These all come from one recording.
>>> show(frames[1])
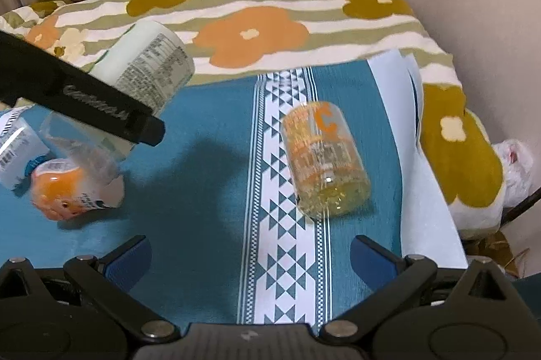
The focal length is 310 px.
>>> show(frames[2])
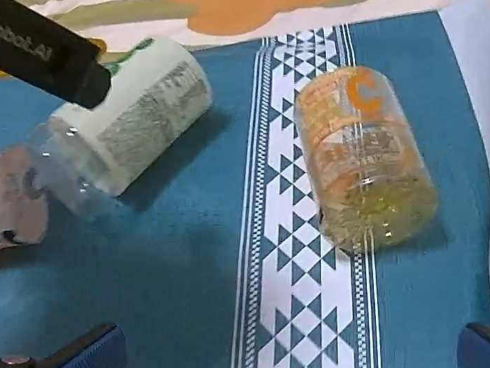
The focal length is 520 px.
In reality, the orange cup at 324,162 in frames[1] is 5.5 cm wide.
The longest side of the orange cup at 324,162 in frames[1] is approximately 9.6 cm.
